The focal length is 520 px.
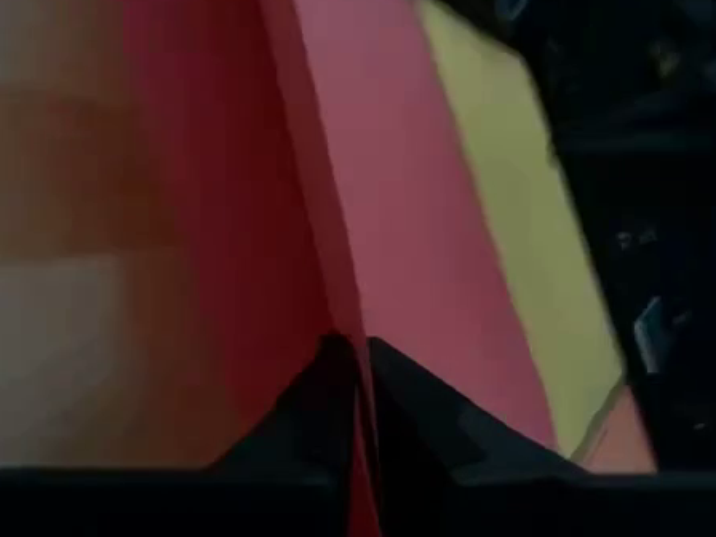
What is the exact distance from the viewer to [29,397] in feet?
0.337

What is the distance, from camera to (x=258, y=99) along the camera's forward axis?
19.2cm

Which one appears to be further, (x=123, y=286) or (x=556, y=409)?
(x=556, y=409)

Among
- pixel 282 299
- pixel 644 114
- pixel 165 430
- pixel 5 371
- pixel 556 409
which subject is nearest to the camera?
pixel 5 371

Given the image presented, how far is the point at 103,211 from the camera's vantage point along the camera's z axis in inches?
5.04

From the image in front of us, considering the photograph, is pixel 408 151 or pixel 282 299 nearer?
pixel 282 299

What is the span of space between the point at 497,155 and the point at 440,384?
0.349 metres

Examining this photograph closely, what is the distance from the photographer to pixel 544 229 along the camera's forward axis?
447 mm

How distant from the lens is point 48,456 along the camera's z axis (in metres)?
0.103

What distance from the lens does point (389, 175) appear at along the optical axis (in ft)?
0.856

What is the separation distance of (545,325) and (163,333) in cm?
31.1

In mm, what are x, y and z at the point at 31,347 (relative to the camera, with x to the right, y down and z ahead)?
(-71, 17, 106)

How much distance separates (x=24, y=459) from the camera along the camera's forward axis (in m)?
0.099

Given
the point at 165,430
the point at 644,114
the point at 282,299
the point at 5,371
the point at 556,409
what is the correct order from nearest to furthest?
the point at 5,371 → the point at 165,430 → the point at 282,299 → the point at 644,114 → the point at 556,409

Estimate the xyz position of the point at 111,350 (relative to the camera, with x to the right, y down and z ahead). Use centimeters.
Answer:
(-6.0, 2.0, 12.0)

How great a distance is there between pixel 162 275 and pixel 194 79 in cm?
7.1

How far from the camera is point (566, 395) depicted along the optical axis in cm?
37.6

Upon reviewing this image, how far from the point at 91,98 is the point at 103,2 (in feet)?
0.112

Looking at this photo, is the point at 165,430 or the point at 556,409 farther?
the point at 556,409

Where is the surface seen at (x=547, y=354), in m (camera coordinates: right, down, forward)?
(0.129, 0.059, 0.370)

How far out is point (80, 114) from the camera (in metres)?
0.130

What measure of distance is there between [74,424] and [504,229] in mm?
313
